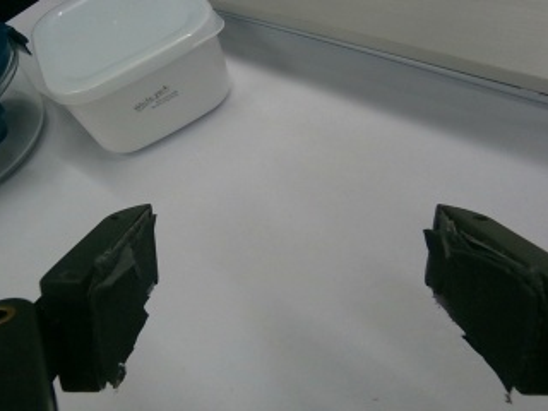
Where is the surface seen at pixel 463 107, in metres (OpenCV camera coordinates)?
(0.113, -0.059, 0.227)

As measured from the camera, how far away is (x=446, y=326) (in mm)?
165

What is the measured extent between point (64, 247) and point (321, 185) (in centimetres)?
16.2

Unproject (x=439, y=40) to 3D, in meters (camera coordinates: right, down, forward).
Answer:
(0.106, -0.106, 0.241)

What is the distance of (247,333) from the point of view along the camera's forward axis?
179mm

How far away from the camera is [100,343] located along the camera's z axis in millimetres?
66

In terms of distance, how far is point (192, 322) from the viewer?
0.19m

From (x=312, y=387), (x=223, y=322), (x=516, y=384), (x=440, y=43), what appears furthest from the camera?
(x=440, y=43)

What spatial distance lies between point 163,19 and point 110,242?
199mm

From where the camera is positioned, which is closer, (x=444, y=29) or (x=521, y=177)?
(x=521, y=177)

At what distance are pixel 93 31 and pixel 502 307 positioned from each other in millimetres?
267

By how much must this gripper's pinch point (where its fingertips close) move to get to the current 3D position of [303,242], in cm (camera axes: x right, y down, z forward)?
(1.1, 1.3, 8.6)

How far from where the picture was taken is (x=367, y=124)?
0.23 m

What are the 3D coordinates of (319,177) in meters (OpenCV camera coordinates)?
(0.026, -0.017, 0.220)

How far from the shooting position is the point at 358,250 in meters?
0.19

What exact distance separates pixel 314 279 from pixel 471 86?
0.16 meters

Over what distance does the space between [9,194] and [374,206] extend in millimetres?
252

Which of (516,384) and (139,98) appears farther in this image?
(139,98)

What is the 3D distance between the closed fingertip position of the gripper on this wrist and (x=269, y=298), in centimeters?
8.4

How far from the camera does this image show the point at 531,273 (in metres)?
0.07

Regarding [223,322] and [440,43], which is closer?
[223,322]

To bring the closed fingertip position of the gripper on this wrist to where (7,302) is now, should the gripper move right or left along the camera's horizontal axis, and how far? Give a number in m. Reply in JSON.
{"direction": "left", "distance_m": 0.052}

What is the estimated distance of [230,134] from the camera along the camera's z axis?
25.2cm

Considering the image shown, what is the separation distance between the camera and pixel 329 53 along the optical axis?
27.6cm

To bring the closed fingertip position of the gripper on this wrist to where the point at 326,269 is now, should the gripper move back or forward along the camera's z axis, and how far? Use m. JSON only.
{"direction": "forward", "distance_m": 0.076}

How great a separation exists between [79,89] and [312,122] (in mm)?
140

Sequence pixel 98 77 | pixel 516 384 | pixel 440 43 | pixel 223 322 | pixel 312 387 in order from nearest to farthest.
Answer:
pixel 516 384
pixel 312 387
pixel 223 322
pixel 98 77
pixel 440 43
